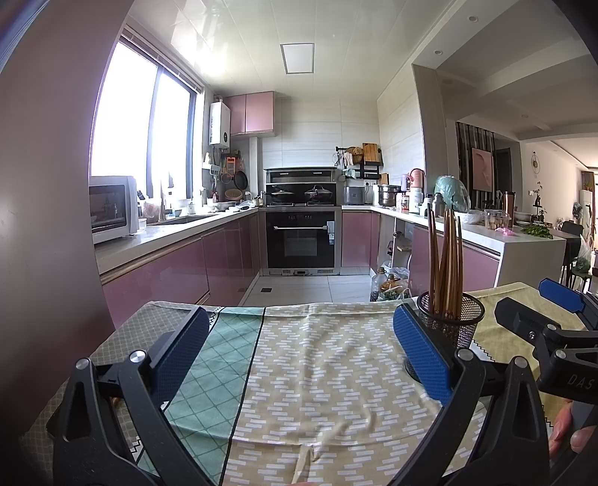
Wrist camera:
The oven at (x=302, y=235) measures 2.7 feet across.
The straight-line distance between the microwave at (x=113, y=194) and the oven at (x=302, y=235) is 6.7 feet.
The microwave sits 2.2 feet from the camera.
